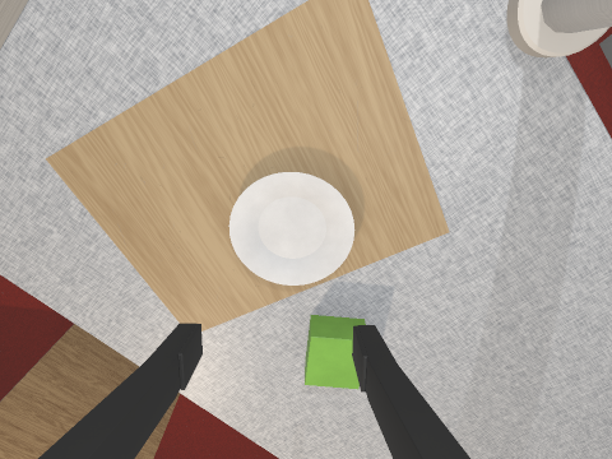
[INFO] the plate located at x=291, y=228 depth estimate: 394mm
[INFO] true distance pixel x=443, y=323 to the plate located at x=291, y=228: 250mm
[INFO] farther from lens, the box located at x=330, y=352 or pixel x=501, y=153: the box located at x=330, y=352
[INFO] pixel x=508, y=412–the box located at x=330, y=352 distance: 334mm
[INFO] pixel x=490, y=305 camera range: 443mm
